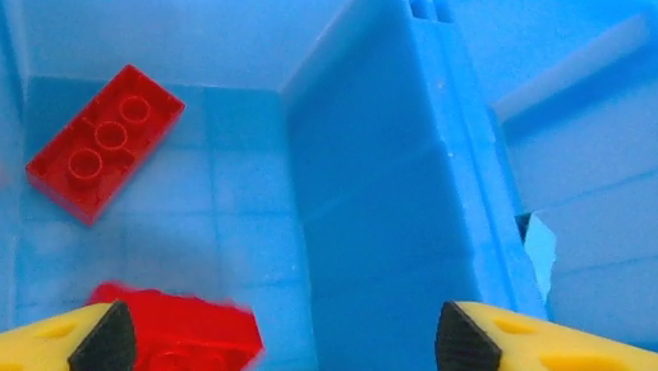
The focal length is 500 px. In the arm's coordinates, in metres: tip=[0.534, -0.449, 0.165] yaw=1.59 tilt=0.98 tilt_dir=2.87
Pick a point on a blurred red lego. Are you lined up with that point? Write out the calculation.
Blurred red lego: pixel (180, 347)
Where the gripper would land if it went straight down: (180, 358)
Gap right in the image ~ 0.000 m
Gap up in the image ~ 0.003 m
Image right, in the arm's axes = (cos(yaw), sin(yaw)) = (cos(1.59), sin(1.59)) = (-0.019, 1.000)
Image up, in the arm's axes = (-sin(yaw), cos(yaw)) = (-1.000, -0.019)
Move = gap right * image right + gap up * image up = 0.000 * (-0.019, 1.000) + 0.003 * (-1.000, -0.019) = (-0.003, 0.000) m
New position = tip + move = (0.534, -0.449) + (-0.003, 0.000) = (0.531, -0.449) m
Length of the move = sqrt((-0.003)**2 + 0.000**2) = 0.003 m
Lined up (within 0.02 m)? 0.003 < 0.02, so yes
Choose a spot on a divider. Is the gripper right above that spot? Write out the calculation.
Divider: pixel (429, 155)
Where the gripper would land if it went straight down: (180, 358)
Gap right in the image ~ 0.062 m
Gap up in the image ~ 0.057 m
Image right, in the arm's axes = (cos(yaw), sin(yaw)) = (cos(1.59), sin(1.59)) = (-0.019, 1.000)
Image up, in the arm's axes = (-sin(yaw), cos(yaw)) = (-1.000, -0.019)
Move = gap right * image right + gap up * image up = 0.062 * (-0.019, 1.000) + 0.057 * (-1.000, -0.019) = (-0.058, 0.061) m
New position = tip + move = (0.534, -0.449) + (-0.058, 0.061) = (0.476, -0.388) m
Length of the move = sqrt((-0.058)**2 + 0.061**2) = 0.084 m
Lined up (within 0.02 m)? 0.084 >= 0.02, so no
